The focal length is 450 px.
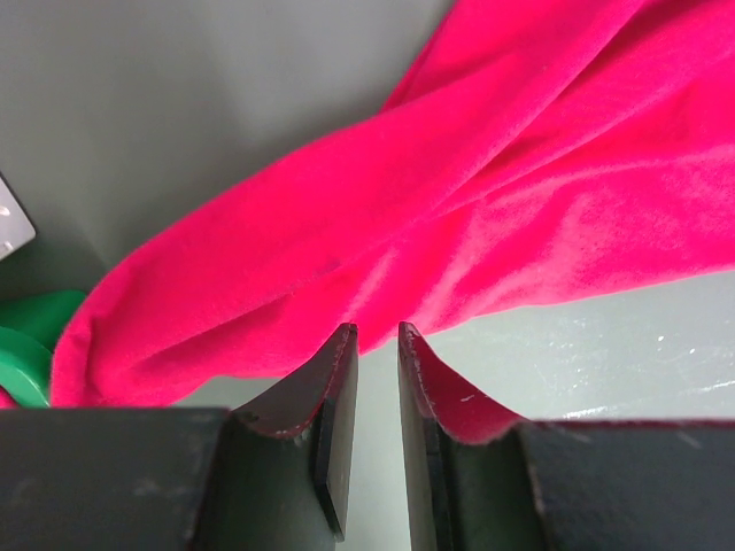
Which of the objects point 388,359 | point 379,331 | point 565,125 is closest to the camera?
point 565,125

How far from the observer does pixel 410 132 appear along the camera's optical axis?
0.502 ft

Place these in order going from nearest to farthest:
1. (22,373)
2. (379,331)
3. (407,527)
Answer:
(22,373), (379,331), (407,527)

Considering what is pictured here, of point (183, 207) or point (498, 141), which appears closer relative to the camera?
point (498, 141)

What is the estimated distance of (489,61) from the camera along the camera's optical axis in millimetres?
148

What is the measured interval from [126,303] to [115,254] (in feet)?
0.146

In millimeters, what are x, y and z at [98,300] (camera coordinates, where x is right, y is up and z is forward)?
(-91, -8, 147)

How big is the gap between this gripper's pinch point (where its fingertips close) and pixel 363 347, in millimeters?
54

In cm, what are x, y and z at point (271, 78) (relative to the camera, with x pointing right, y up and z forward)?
(-3.6, 6.9, 15.7)

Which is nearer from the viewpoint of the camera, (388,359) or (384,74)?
(384,74)

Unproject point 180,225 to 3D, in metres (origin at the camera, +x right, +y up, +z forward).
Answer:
(-0.070, 0.018, 0.163)

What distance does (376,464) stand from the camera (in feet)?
0.834

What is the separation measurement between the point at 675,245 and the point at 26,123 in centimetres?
25.9

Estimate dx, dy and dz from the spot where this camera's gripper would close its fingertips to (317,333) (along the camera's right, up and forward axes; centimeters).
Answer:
(-2.4, -0.5, 3.9)

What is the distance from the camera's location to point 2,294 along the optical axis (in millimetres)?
191

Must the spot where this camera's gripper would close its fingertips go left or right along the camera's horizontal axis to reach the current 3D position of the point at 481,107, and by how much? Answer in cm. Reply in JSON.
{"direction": "right", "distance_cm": 3.5}

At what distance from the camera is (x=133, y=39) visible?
0.149m

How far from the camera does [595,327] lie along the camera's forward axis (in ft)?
0.707

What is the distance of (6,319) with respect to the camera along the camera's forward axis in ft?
0.553

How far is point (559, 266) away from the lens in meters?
0.193

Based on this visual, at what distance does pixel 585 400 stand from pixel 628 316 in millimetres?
54

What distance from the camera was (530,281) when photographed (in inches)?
7.64

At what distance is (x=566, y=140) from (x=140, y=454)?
0.166 metres

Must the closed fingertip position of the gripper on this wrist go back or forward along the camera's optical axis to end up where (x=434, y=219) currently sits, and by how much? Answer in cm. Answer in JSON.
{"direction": "forward", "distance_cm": 2.7}

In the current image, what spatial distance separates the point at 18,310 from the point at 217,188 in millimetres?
94

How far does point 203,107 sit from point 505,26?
108 millimetres
